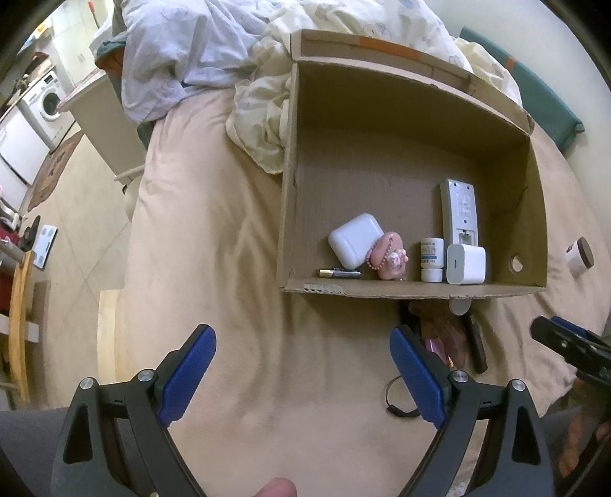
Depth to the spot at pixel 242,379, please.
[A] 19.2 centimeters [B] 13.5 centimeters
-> A
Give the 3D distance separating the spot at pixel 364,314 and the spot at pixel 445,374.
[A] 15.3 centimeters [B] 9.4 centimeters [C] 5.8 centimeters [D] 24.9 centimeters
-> A
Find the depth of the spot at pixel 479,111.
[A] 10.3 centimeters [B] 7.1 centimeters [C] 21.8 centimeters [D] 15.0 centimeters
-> D
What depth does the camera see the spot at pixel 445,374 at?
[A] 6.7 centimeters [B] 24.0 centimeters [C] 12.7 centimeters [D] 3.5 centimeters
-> A
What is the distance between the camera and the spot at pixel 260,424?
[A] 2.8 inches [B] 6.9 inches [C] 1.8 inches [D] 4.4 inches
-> B
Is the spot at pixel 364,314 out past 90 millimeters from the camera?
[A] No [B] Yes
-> B
